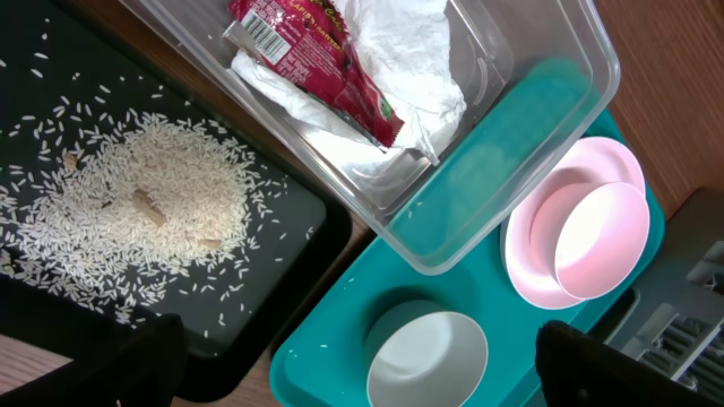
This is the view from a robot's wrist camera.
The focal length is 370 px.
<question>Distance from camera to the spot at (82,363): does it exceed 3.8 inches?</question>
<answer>No.</answer>
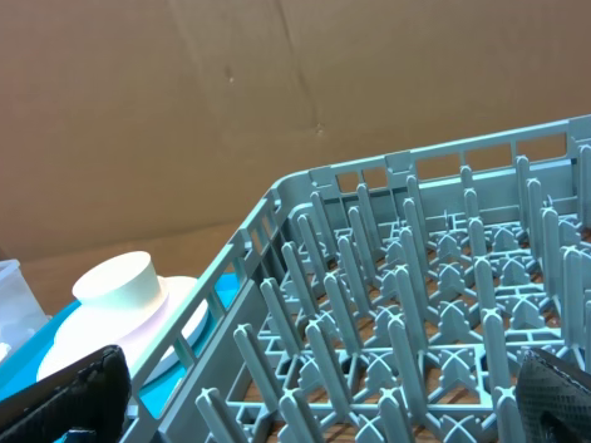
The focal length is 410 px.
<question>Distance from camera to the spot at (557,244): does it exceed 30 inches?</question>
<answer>No.</answer>
